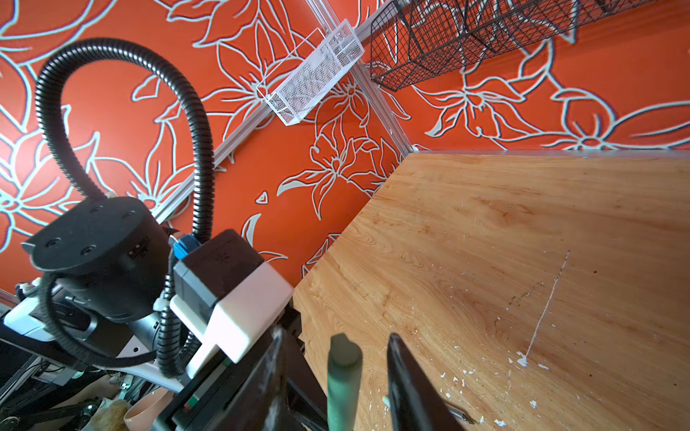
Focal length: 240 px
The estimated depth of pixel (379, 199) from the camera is 81 cm.
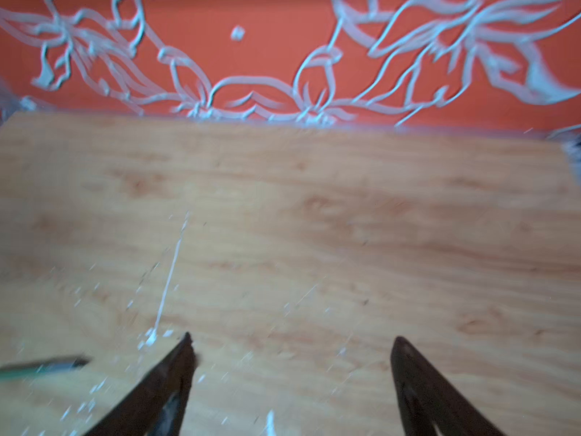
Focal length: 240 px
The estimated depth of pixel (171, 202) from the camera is 41 cm.
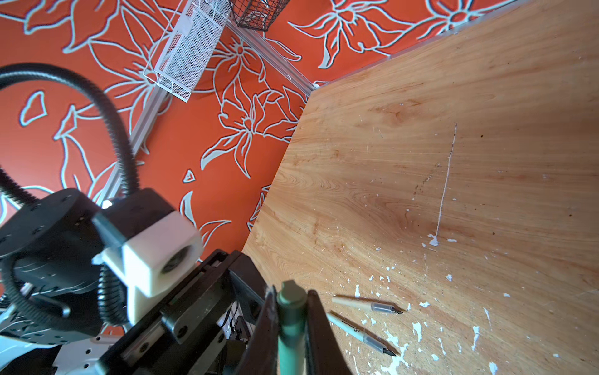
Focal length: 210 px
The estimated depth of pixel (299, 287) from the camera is 9 cm.
